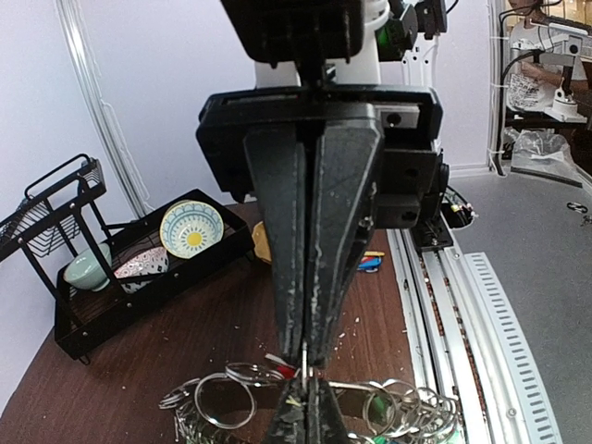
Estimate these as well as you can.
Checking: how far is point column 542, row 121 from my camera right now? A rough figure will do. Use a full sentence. Point column 542, row 121 is at a depth of 36 inches.
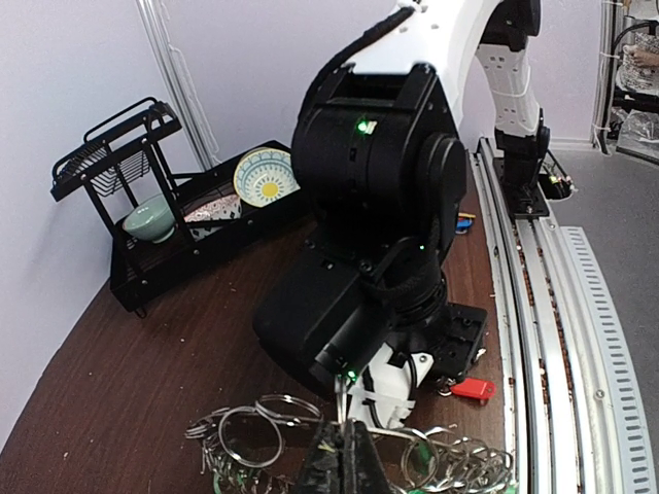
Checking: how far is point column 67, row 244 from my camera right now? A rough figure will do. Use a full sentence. Point column 67, row 244 is at a depth of 20 inches.
